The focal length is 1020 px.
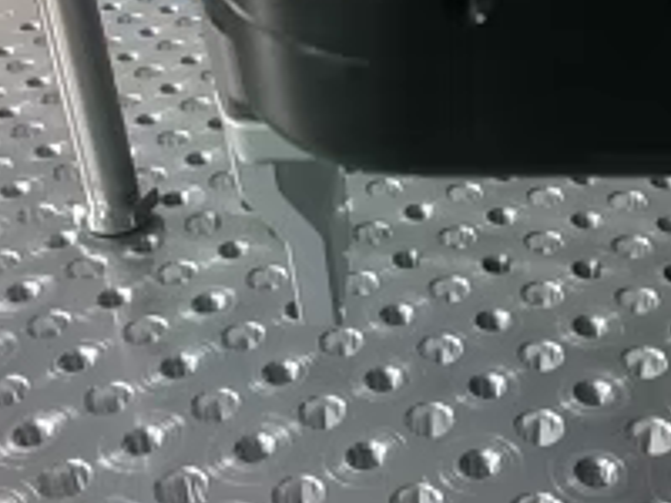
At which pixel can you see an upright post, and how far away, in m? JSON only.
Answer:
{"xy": [68, 31], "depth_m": 0.218}

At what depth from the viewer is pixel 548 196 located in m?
0.25

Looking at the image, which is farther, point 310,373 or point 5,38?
point 5,38

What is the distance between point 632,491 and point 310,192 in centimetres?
7.4

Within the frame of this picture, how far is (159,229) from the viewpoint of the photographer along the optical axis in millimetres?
243

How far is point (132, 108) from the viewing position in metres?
0.30

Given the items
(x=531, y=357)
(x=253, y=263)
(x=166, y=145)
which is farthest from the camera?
(x=166, y=145)

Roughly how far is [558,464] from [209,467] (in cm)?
6.0

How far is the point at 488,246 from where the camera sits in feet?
0.75

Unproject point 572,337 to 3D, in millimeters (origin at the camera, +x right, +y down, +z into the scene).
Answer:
(48, 17, 202)

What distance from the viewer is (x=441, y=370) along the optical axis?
0.642 ft

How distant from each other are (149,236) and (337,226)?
0.09 metres

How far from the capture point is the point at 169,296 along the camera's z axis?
0.22 m

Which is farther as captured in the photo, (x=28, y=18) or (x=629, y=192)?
(x=28, y=18)

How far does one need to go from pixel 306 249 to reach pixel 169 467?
48 millimetres

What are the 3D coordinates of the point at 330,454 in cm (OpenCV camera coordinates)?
(-0.1, 3.6, 18.0)

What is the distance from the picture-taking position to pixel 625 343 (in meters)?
0.20

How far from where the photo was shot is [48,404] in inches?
7.73
